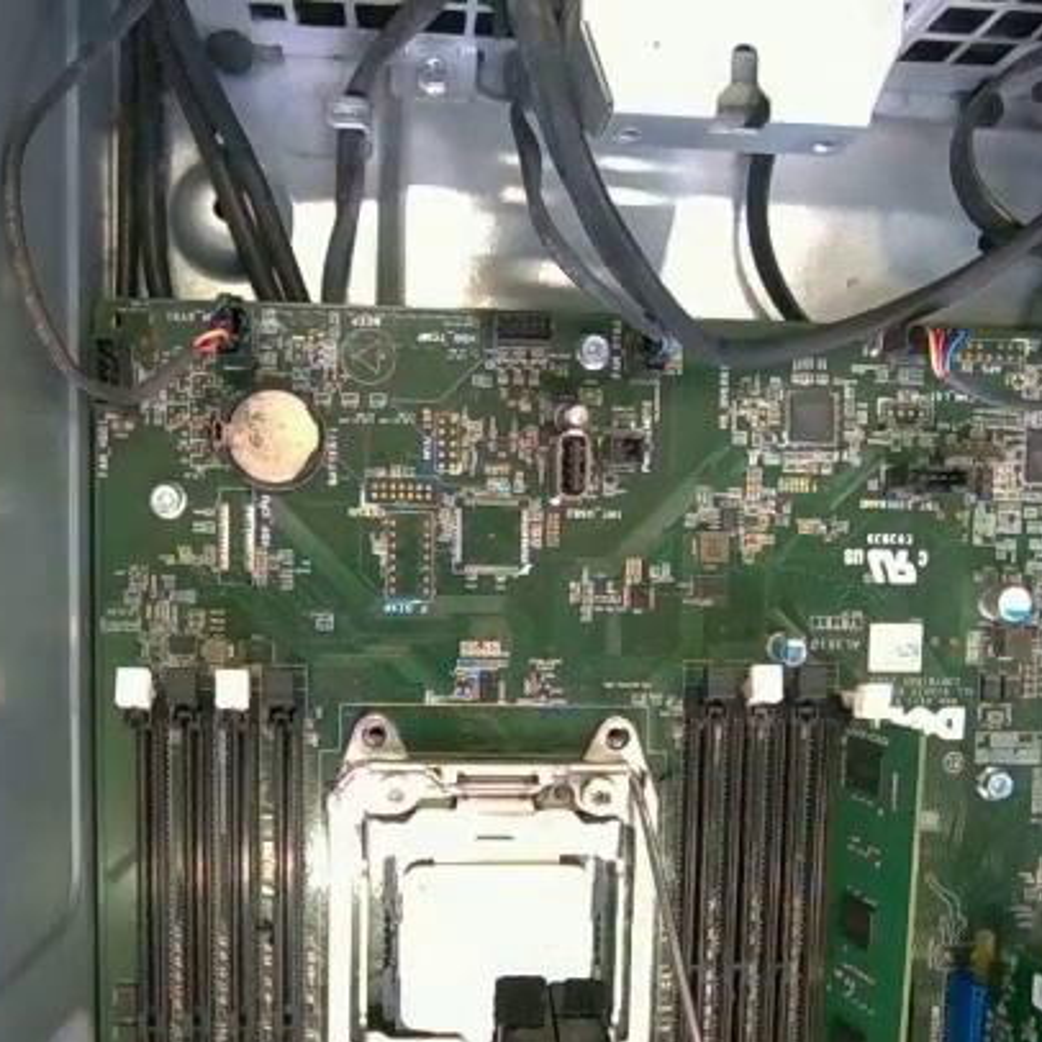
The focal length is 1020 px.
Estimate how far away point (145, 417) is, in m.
0.225
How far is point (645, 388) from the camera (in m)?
0.232
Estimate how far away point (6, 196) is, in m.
0.180
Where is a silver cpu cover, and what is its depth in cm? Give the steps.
Position in the image: (478, 873)
Edges: (329, 914), (653, 914)
Size in pixels = 653 - 329 = 324 px
Physical size ≈ 7.5 cm
Depth = focal length · physical size / size in pixels = 1020 · 7.5 / 324 = 23.6 cm
